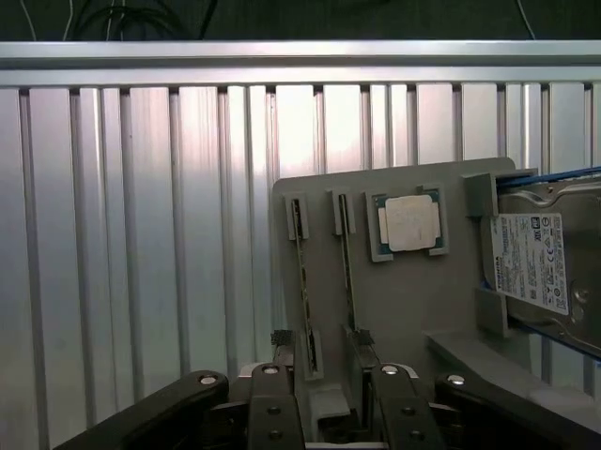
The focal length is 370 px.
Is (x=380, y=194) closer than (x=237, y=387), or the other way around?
(x=237, y=387)

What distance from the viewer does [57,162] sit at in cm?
29.9

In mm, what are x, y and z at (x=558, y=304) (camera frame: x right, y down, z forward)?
(158, 46, 223)

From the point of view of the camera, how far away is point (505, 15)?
3.708 feet

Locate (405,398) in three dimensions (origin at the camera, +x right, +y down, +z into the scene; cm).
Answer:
(2.6, 4.2, 9.1)

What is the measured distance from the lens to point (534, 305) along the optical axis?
0.246m

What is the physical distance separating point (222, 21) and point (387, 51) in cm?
94.6

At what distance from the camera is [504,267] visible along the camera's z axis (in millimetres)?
272

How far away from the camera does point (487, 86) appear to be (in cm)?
31.5

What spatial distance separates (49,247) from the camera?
0.300 m

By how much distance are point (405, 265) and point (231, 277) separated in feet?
0.474

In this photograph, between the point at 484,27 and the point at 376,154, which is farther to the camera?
the point at 484,27

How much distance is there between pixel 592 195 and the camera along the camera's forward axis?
0.629 feet

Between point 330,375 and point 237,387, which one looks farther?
point 330,375

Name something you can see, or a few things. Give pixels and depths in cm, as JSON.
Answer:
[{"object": "hard drive", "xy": [531, 263], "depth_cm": 24.4}, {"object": "silver processor chip", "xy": [410, 224], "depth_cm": 29.3}]

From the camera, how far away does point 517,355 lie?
0.316m

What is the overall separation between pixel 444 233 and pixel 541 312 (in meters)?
0.087

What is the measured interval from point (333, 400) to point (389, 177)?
0.184 metres
